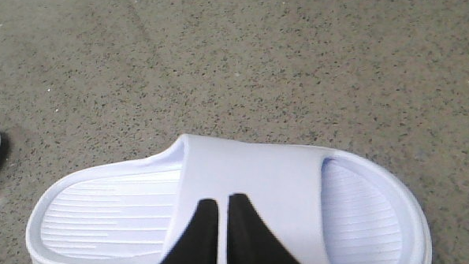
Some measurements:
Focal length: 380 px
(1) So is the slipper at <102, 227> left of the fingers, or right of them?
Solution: left
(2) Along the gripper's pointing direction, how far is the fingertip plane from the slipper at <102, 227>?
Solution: 4.3 in
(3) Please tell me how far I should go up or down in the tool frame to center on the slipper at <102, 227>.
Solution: down: 3.1 in
